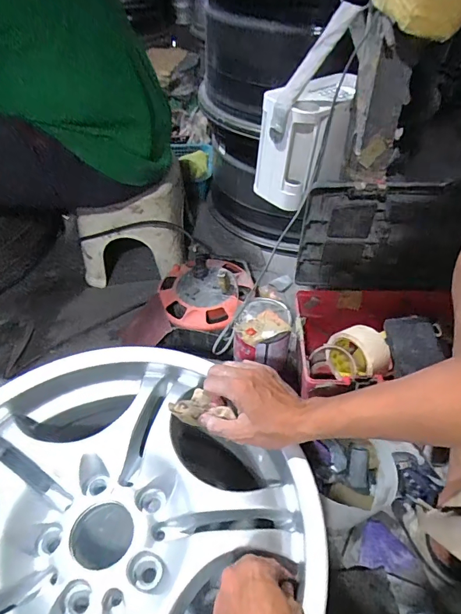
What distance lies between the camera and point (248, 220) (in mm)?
1014

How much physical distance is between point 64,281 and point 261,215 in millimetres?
489

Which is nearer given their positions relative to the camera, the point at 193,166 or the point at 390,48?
the point at 390,48

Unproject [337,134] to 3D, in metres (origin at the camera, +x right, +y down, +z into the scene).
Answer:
(0.153, -0.246, 0.582)

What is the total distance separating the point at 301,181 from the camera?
626 mm

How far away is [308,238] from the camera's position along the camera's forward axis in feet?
2.22

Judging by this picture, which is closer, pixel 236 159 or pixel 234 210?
pixel 236 159

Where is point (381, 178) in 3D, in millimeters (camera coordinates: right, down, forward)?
(227, -192, 611)

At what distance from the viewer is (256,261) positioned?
98.4 cm

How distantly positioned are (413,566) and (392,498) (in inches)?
4.32

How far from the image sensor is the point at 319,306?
0.74 m

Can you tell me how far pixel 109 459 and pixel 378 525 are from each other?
414mm

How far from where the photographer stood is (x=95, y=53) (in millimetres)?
587

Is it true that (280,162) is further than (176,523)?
Yes

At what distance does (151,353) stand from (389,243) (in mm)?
426

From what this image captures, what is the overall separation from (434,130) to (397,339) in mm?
600

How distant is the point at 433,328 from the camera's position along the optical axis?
0.71 meters

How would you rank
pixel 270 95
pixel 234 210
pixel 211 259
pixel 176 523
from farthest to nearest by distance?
pixel 234 210 → pixel 211 259 → pixel 270 95 → pixel 176 523

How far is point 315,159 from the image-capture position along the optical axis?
1.968 ft

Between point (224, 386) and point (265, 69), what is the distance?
2.008 ft

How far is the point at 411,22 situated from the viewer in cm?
43.1

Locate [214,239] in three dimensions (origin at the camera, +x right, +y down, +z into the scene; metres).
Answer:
(-0.041, -0.173, 1.042)

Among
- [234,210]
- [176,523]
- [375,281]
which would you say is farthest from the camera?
[234,210]
